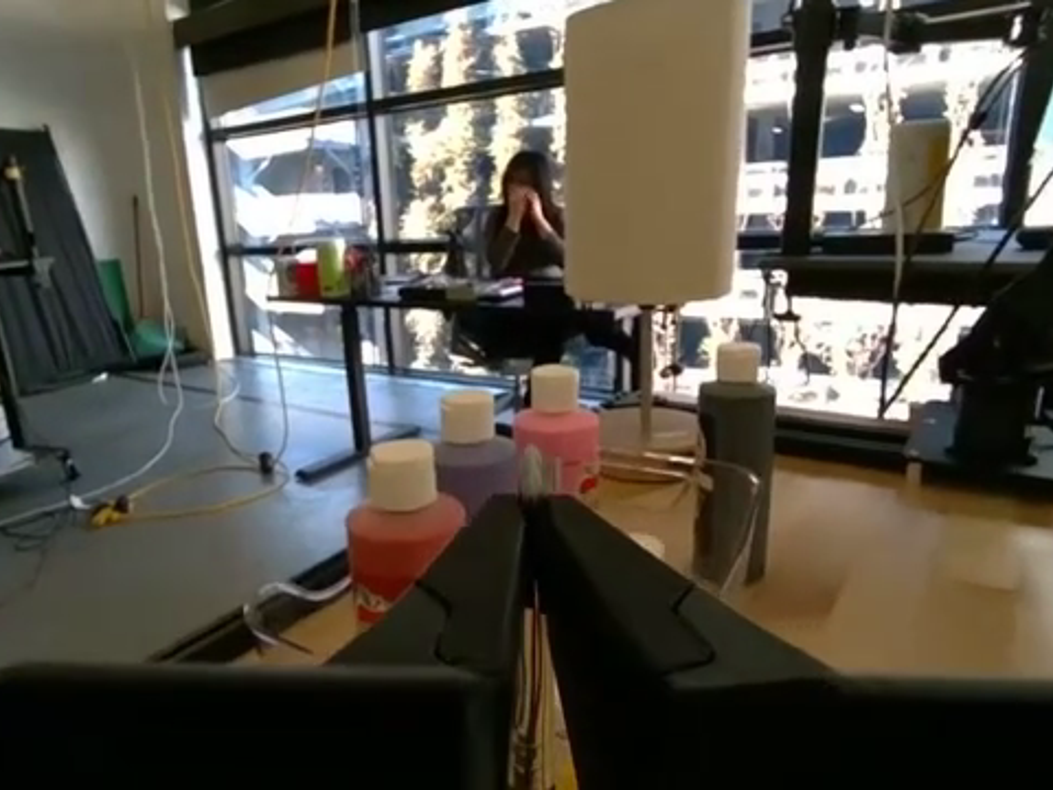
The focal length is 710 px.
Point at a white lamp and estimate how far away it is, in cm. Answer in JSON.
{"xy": [657, 51], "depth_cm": 56.3}
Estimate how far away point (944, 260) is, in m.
0.992
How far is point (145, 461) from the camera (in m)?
3.271
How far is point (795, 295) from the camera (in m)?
1.135
